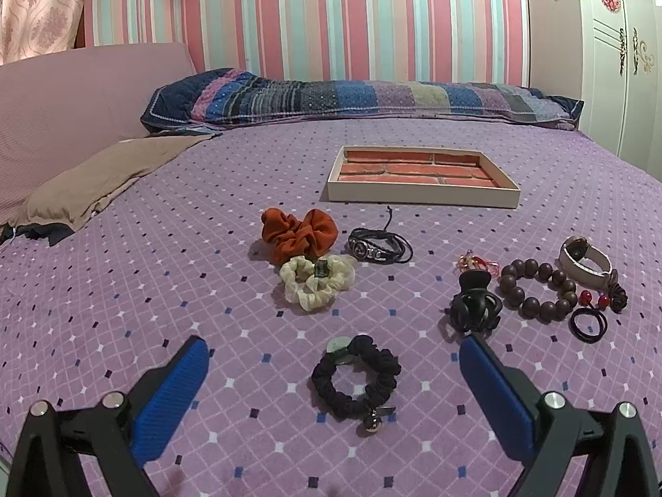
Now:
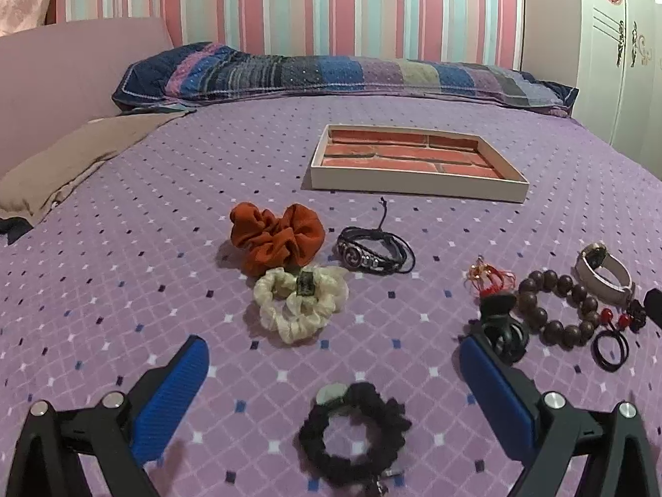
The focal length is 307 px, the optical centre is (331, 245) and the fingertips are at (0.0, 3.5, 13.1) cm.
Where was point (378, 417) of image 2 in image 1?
[375, 364]
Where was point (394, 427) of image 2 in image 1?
[387, 370]
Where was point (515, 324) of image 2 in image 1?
[489, 295]
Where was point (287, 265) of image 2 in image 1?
[307, 254]
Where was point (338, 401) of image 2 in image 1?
[343, 350]
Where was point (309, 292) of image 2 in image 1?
[324, 274]
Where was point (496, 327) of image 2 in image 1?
[474, 299]
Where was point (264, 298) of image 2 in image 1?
[288, 276]
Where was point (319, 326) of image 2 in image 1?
[331, 296]
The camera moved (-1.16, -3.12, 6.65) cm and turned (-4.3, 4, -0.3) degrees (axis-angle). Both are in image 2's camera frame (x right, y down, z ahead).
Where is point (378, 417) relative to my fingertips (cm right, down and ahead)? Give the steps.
Same point in image 1: (375, 364)
Lens distortion: too large to triangulate
Depth by eye ≈ 16.5 cm
Right of the camera ≈ 2.9 cm
Down from the camera ≈ 10.5 cm
From the fingertips = (right, down, depth) − fingertips = (2.9, 10.5, 16.5) − (0.0, 3.5, 13.1) = (2.9, 7.0, 3.4) cm
Would closing now pinch that exact spot? no
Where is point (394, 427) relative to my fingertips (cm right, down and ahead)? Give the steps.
Same point in image 1: (387, 370)
Lens distortion: too large to triangulate
Depth by eye ≈ 15.8 cm
Right of the camera ≈ 3.8 cm
Down from the camera ≈ 10.9 cm
From the fingertips = (right, down, depth) − fingertips = (3.8, 10.9, 15.8) − (0.0, 3.5, 13.1) = (3.8, 7.4, 2.7) cm
Would closing now pinch that exact spot? no
